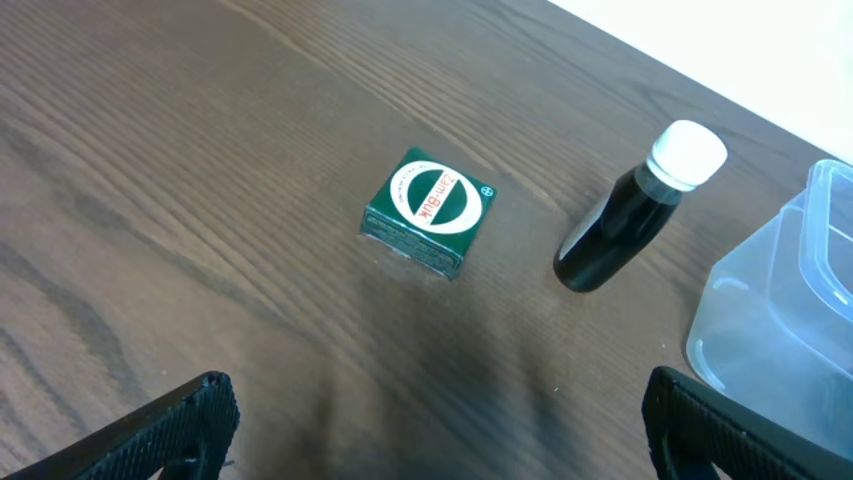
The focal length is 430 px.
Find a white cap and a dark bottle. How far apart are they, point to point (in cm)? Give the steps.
White cap: pixel (688, 155), depth: about 20.2 cm
Dark bottle: pixel (627, 219), depth: about 23.1 cm
Gap in the image plane: about 3.3 cm
Depth gap = 23.1 - 20.2 = 2.9 cm
Distance = sqrt(gap in the image plane^2 + depth gap^2) = sqrt(3.3^2 + 2.9^2) = 4.4 cm
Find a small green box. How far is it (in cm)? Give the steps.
Pixel: (428, 208)
Edges: (383, 187), (475, 235)
Size in pixels = sqrt((475 - 383)^2 + (235 - 187)^2) = 104 px
Actual size: about 6.0 cm
Depth = focal length * actual size / size in pixels = 430 * 6.0 / 104 = 24.8 cm
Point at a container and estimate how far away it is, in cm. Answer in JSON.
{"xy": [771, 331], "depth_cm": 21.8}
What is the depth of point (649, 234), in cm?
23.4
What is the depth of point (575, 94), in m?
0.427
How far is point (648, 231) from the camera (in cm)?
23.2
